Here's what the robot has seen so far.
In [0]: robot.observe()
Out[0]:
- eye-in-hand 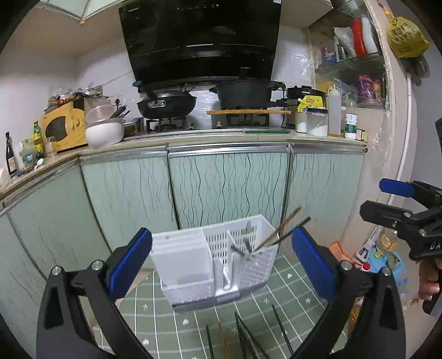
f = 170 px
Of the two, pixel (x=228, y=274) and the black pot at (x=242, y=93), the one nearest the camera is pixel (x=228, y=274).
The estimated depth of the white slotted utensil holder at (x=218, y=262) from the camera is 28.0 centimeters.
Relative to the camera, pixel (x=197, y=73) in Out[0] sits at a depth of 91.0 centimeters.
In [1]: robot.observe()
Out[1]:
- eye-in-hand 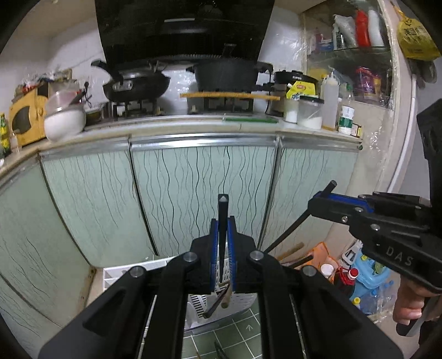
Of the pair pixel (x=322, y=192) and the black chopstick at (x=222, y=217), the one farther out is pixel (x=322, y=192).
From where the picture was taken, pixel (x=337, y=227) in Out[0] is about 73.7 centimeters away.
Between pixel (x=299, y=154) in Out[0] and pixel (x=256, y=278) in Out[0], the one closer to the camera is pixel (x=256, y=278) in Out[0].
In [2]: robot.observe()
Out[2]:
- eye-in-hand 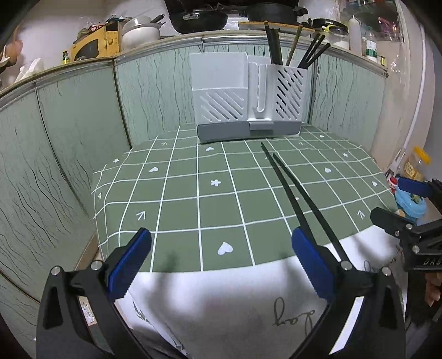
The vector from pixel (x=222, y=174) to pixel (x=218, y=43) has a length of 59.0 centimeters.
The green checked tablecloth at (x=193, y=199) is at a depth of 21.3 centimeters.
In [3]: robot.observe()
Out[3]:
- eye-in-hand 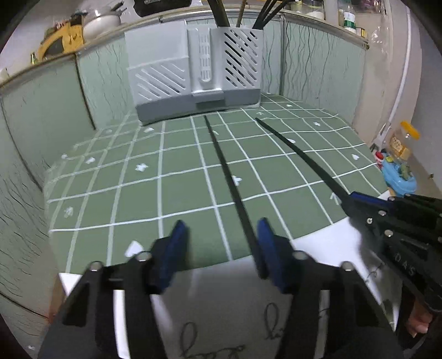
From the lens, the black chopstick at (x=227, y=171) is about 17.2 centimeters away.
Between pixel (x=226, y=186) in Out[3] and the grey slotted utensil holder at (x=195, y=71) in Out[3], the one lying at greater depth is the grey slotted utensil holder at (x=195, y=71) in Out[3].
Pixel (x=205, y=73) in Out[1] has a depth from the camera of 59.7 centimeters.
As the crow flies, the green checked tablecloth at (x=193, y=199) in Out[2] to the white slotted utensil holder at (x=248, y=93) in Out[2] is 22.6 centimeters.
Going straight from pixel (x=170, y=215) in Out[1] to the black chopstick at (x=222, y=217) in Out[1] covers 49.9 centimeters.
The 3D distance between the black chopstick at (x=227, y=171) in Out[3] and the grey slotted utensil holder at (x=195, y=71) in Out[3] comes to 19.5 centimeters.
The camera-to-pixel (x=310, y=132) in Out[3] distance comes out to 23.7 centimeters.
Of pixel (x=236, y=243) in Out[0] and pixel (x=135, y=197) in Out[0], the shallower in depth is pixel (x=236, y=243) in Out[0].
